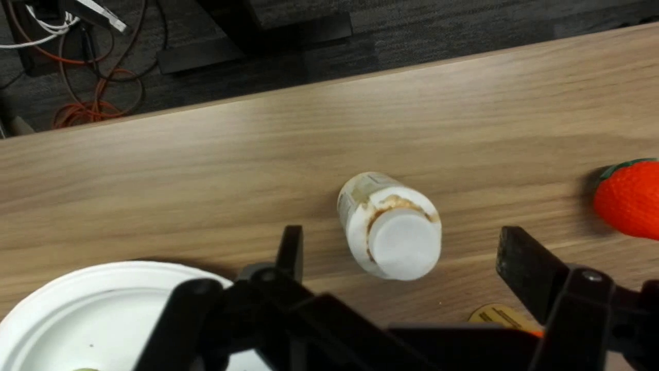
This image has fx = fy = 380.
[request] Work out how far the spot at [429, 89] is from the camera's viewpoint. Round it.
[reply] about 23 centimeters
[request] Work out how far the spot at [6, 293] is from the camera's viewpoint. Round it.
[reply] about 24 centimeters
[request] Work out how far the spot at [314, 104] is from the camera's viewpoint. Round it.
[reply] about 23 centimeters
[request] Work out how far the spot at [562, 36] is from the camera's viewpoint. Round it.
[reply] about 128 centimeters
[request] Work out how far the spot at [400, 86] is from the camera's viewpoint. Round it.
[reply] about 23 centimeters
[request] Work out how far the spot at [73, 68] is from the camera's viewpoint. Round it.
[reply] about 125 centimeters
